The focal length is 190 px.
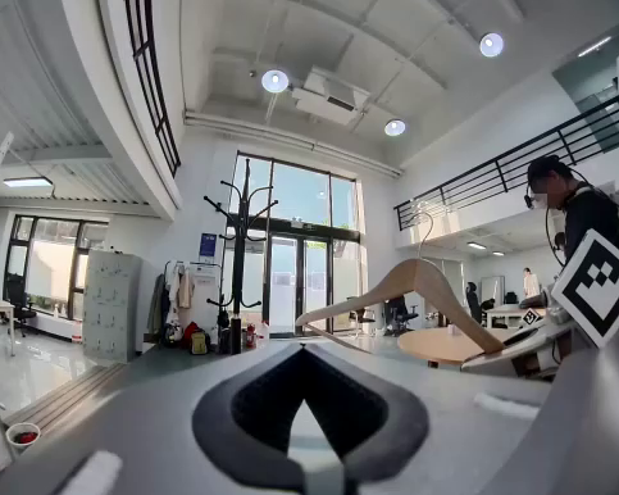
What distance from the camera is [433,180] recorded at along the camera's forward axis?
4445 mm

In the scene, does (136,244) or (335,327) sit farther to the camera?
(335,327)

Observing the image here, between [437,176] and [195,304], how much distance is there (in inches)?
244.36

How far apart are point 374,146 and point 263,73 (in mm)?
3900

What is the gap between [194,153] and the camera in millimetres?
3614

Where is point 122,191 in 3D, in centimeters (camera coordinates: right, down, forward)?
(-318.9, -95.9, 241.9)

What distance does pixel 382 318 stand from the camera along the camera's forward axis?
4.596 m

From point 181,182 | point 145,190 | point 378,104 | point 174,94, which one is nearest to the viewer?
point 145,190

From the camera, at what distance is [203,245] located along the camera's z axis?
338.6cm

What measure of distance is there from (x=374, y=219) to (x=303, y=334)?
3.473 metres

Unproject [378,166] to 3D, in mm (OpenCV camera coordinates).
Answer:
(2021, -2357, 5224)

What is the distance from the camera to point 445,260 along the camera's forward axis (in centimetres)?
579.9

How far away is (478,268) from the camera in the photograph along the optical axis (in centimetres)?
598.8

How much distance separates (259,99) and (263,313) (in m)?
5.202

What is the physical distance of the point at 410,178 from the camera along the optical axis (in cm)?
512.6

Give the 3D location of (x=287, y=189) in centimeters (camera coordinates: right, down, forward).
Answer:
(-53.6, -145.6, 466.6)

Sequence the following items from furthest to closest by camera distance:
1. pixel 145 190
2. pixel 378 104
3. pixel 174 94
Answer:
pixel 378 104 > pixel 174 94 > pixel 145 190

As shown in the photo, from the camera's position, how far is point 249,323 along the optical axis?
3593mm

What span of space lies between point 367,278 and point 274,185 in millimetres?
3225

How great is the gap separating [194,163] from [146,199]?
167.2 cm

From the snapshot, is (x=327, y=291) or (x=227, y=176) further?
(x=327, y=291)

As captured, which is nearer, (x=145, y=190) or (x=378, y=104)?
(x=145, y=190)

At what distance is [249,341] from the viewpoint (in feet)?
10.711
